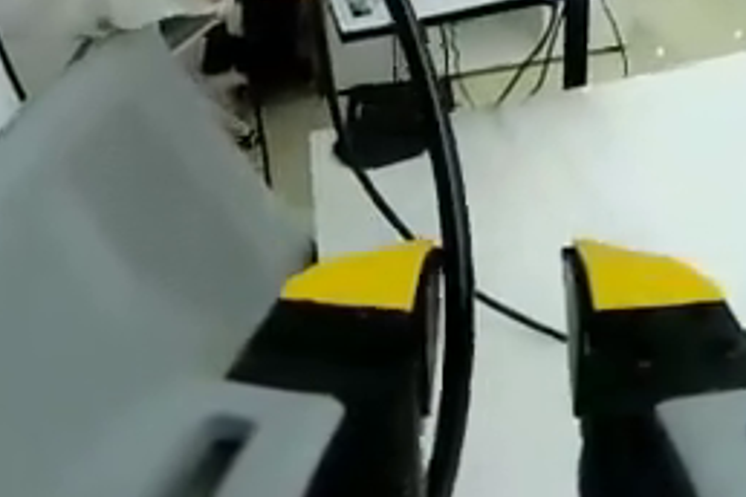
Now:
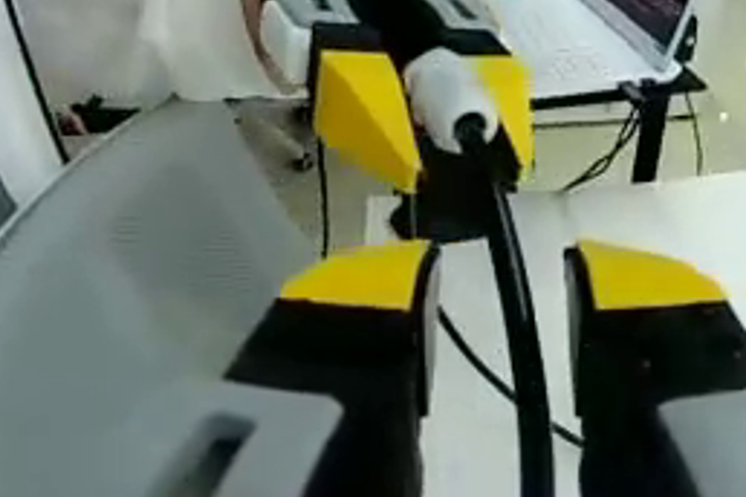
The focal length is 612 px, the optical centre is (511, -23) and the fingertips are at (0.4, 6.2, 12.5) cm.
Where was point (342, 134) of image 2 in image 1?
out of view
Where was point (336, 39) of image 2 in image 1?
out of view
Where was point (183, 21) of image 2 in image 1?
out of view
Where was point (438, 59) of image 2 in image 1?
out of view
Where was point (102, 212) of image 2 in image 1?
[60, 149]
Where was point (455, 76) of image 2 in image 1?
out of view
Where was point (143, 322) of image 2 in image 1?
[108, 255]
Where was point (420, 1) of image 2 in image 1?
out of view
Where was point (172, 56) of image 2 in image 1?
out of view
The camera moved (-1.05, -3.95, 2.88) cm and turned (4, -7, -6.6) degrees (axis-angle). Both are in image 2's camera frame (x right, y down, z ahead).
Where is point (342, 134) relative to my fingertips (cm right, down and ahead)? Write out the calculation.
Match in image 1: out of view, so can't triangulate
Estimated depth: about 17.3 cm
Right of the camera: about -5.0 cm
Down from the camera: about 4.7 cm
From the fingertips = (right, down, depth) - fingertips = (-5.0, 4.7, 17.3) - (0.4, 6.2, 12.5) = (-5.4, -1.5, 4.8) cm
Would closing now pinch that exact spot? no
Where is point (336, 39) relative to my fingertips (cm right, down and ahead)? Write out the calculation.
Match in image 1: out of view, so can't triangulate
Estimated depth: about 18.8 cm
Right of the camera = (x - centre x) * depth / focal length = (336 - 511) * 18.8 / 612 = -5.4 cm
Down from the camera = (y - centre y) * depth / focal length = (39 - (-23)) * 18.8 / 612 = 1.9 cm
From the fingertips = (right, down, depth) - fingertips = (-5.4, 1.9, 18.8) - (0.4, 6.2, 12.5) = (-5.8, -4.3, 6.3) cm
Would closing now pinch that exact spot? no
